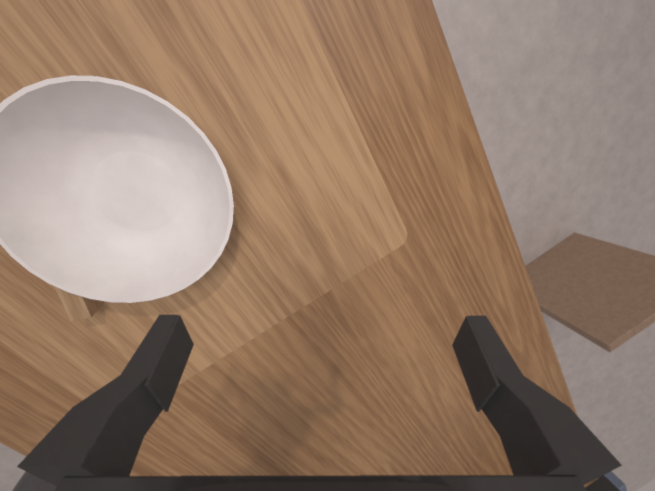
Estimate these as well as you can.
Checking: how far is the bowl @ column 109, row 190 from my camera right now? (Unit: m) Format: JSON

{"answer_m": 0.262}

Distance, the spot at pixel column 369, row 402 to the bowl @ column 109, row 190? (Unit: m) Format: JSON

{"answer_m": 0.400}

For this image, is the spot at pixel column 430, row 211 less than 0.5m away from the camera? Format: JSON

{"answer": true}

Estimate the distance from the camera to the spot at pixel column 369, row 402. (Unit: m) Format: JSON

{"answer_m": 0.422}

